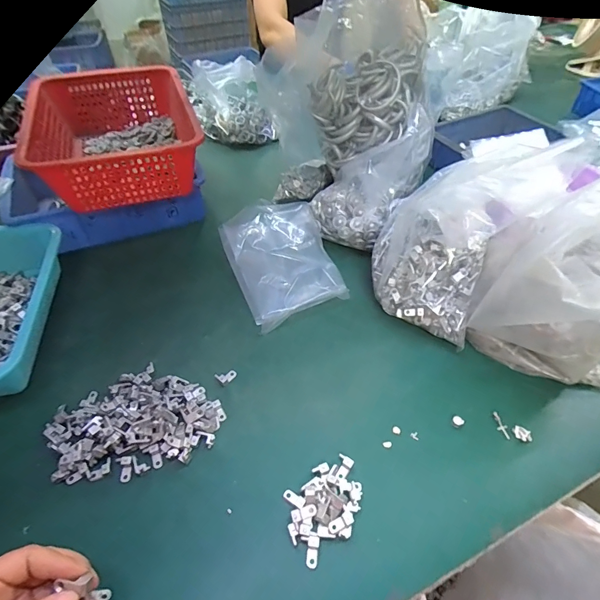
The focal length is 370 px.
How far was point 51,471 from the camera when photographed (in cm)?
39.4

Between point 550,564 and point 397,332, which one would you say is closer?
point 397,332

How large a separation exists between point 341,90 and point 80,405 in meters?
0.57

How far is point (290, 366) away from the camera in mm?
471

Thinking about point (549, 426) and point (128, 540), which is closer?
point (128, 540)

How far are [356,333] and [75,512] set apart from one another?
14.54 inches

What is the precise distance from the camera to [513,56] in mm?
937

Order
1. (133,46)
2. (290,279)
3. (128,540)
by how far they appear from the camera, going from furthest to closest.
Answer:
1. (133,46)
2. (290,279)
3. (128,540)

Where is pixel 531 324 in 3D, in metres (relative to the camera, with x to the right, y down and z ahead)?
(0.256, 0.028, 0.412)

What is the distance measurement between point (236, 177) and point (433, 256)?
40.5cm

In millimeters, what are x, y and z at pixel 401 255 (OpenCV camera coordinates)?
(139, -61, 507)

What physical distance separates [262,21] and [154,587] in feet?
3.51

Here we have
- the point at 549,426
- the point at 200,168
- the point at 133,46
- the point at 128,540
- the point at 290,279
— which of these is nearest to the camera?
the point at 128,540

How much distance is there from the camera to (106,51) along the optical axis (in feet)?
6.38

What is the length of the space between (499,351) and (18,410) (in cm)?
60.2

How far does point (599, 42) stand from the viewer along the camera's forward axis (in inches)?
41.56

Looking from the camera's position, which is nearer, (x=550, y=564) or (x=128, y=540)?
(x=128, y=540)

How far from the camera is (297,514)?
1.152ft

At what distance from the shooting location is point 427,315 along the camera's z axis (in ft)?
1.57

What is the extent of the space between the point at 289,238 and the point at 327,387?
240 millimetres

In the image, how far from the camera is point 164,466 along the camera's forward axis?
398 mm

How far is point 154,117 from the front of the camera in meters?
0.68

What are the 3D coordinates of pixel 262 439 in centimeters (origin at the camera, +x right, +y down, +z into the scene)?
(-4.2, 15.6, 41.4)
